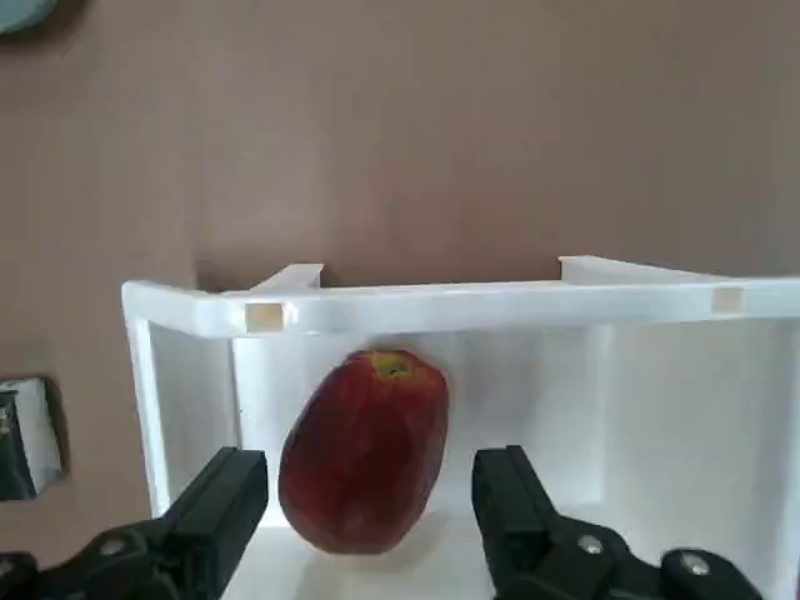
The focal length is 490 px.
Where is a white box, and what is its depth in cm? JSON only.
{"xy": [650, 411], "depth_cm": 22.6}
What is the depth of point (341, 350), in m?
0.246
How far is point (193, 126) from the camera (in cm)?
22.4
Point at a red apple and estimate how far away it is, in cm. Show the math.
Pixel: (364, 450)
Edges: (324, 549), (406, 352)
Apparent span = sqrt((406 - 324)^2 + (549 - 352)^2) = 213 px
Physical span ≈ 8.7 cm
Depth = focal length * physical span / apparent span = 490 * 8.7 / 213 = 20.0 cm
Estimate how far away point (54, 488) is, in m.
0.247
